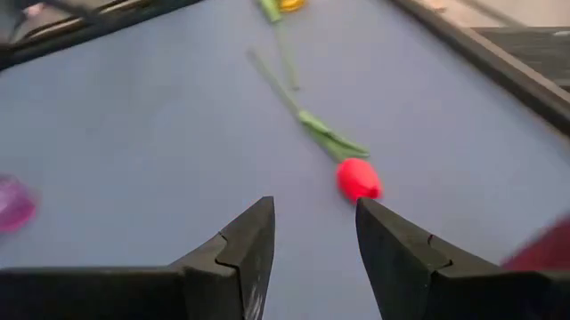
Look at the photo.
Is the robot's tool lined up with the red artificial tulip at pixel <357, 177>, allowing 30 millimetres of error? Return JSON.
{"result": false}

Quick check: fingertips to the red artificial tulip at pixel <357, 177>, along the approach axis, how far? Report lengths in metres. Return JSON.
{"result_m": 0.15}

